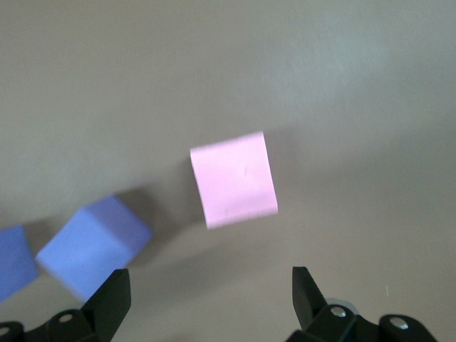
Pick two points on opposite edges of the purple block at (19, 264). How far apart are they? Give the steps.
Real size ≈ 6.3 cm
Endpoints: (19, 226), (19, 290)
Size in pixels = 290 - 226 = 64 px
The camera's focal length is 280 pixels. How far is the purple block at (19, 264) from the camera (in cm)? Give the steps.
Distance = focal length × real size / size in pixels = 280 × 6.3 / 64 = 27.6 cm
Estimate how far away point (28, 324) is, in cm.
29.4
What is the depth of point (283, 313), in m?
0.293
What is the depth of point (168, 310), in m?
0.293
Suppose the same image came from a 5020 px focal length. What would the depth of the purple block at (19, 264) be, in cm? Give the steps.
Distance = focal length × real size / size in pixels = 5020 × 6.3 / 64 = 494.2 cm
